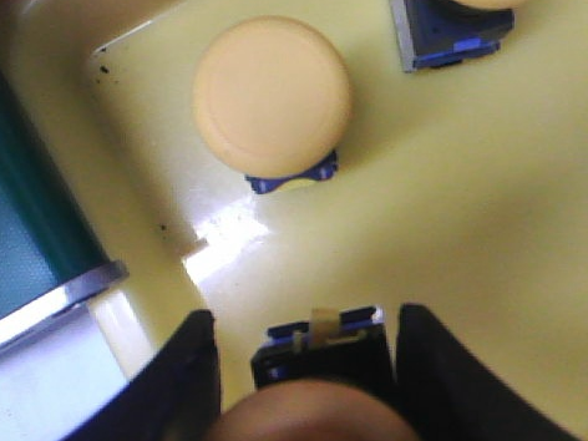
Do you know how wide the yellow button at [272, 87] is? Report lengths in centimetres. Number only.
3.8
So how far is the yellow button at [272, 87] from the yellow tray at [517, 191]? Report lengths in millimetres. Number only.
116
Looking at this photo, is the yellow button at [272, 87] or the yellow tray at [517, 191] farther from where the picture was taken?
yellow tray
